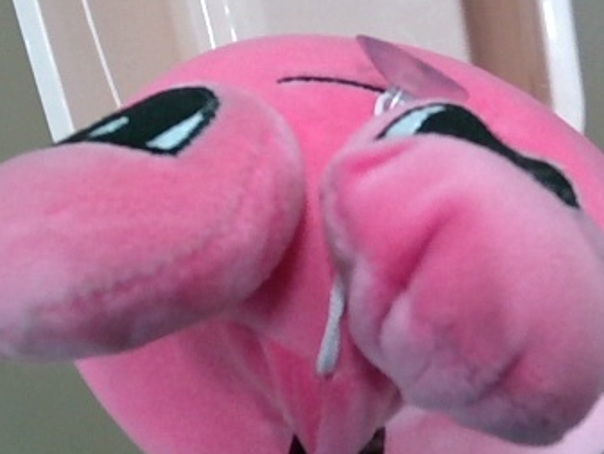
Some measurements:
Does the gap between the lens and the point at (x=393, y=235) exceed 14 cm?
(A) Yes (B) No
B
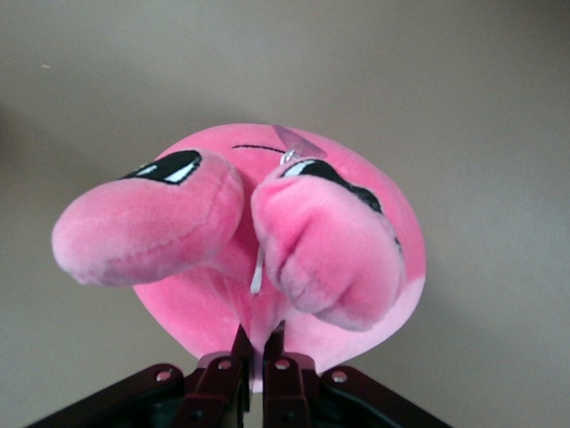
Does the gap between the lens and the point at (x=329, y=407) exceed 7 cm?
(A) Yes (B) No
A
